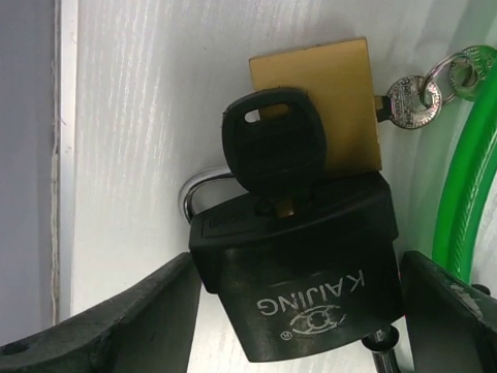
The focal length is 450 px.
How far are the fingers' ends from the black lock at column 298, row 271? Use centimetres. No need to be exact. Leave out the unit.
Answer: 3
